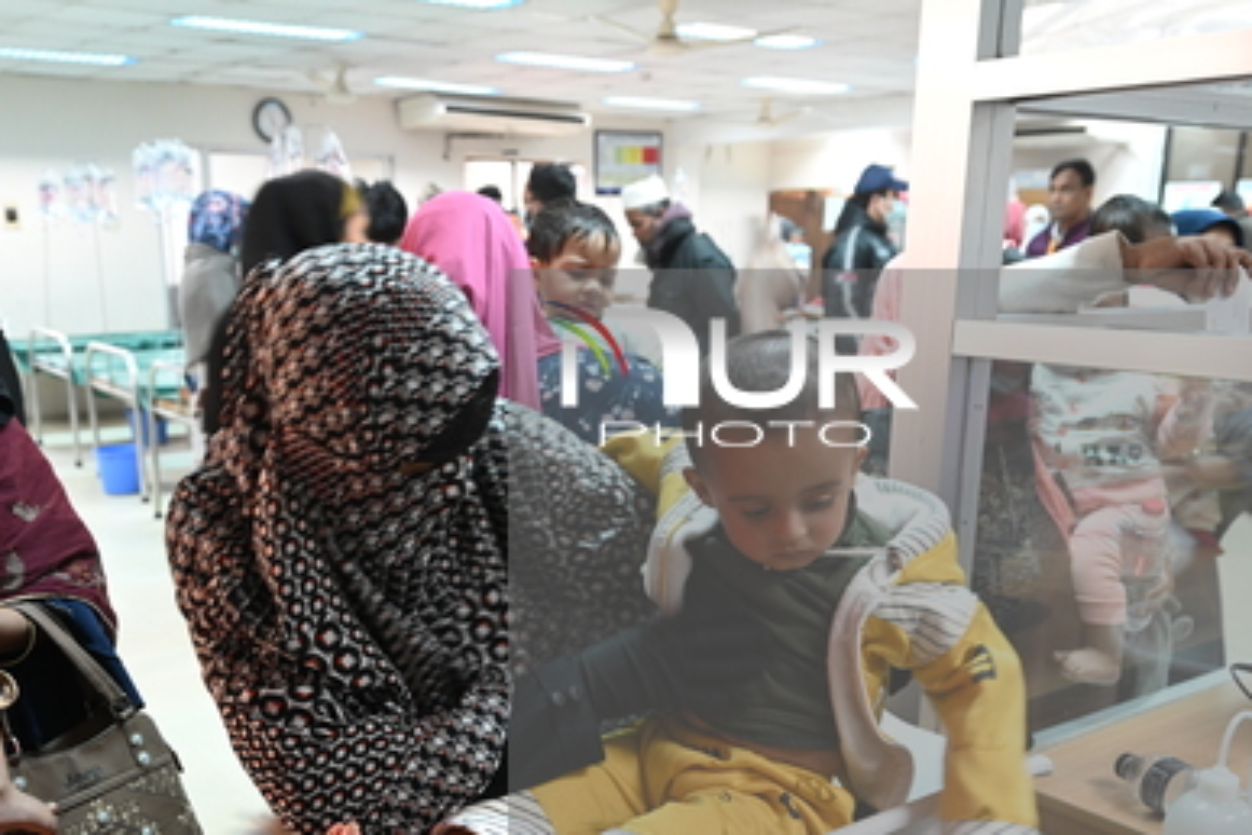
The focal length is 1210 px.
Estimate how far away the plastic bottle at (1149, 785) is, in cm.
138.1
